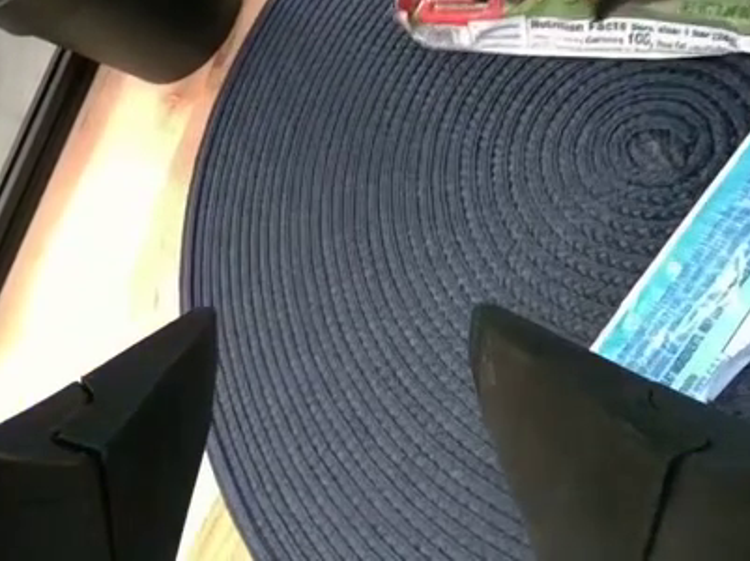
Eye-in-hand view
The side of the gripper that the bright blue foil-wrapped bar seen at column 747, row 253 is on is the right.
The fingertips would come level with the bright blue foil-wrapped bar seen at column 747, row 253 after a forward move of 3.9 cm.
